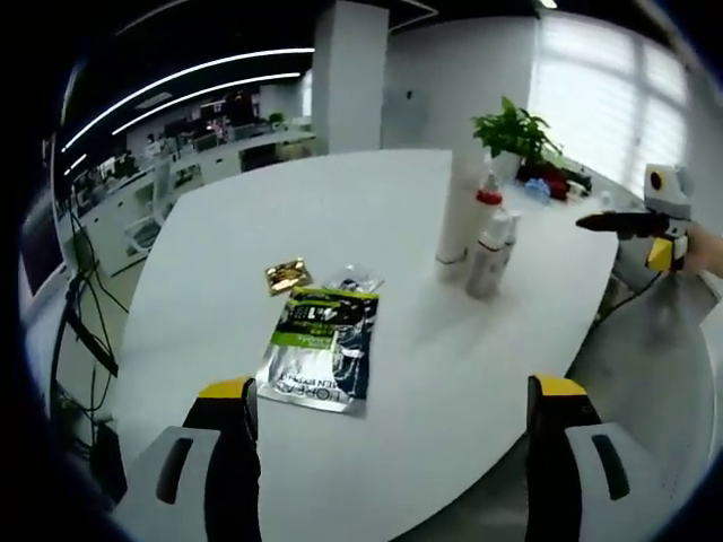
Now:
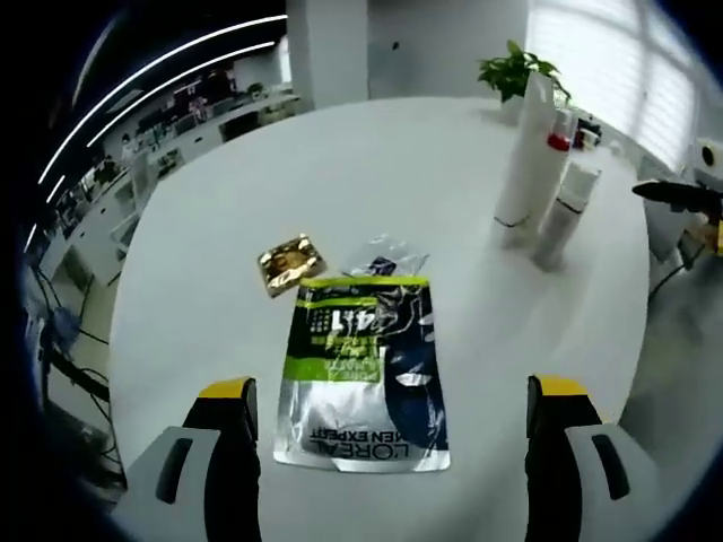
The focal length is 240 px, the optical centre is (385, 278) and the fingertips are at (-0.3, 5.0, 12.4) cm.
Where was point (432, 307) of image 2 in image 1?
[376, 313]
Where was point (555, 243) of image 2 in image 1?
[478, 277]
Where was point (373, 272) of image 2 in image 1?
[342, 288]
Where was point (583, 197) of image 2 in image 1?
[498, 238]
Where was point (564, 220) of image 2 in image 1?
[483, 258]
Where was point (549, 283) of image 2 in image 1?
[476, 308]
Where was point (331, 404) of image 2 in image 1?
[297, 361]
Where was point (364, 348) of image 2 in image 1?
[325, 330]
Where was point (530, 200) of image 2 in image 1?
[462, 243]
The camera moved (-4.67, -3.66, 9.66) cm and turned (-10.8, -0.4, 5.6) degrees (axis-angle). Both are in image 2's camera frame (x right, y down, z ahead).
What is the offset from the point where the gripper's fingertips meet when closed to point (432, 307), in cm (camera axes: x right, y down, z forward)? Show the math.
In image 1: (376, 313)
Lens distortion: small
With the camera's turn undone = (376, 313) rotated by (10.8, 0.4, -5.6) degrees = (379, 268)
Disparity in x = 379 - 432 = -53 px
Pixels from centre = 379 - 385 = -6 px
Depth = (focal length · move right - pixels from centre · move ahead) / disparity = (240 · (-4.67) - (-6) · 9.66) / (-53) = (-1120.8 - (-57.96)) / (-53) = -1062.84 / (-53) = 20.1 cm
Right of the camera = (x - centre x) · depth / focal length = (432 - 385) · 20.1 / 240 = 3.9 cm
Down from the camera = (y - centre y) · depth / focal length = (307 - 278) · 20.1 / 240 = 2.4 cm
Offset = (right, down, depth) - fingertips = (3.9, 2.4, 20.1) - (-0.3, 5.0, 12.4) = (4.2, -2.6, 7.7) cm
Between the fingers? no
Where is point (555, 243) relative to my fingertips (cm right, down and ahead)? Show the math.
In image 1: (478, 277)
Lens distortion: too large to triangulate
Estimated depth ≈ 19.0 cm
Right of the camera ≈ 16.6 cm
Down from the camera ≈ -3.5 cm
Offset = (right, down, depth) - fingertips = (16.6, -3.5, 19.0) - (-0.3, 5.0, 12.4) = (16.9, -8.5, 6.6) cm
Between the fingers? no
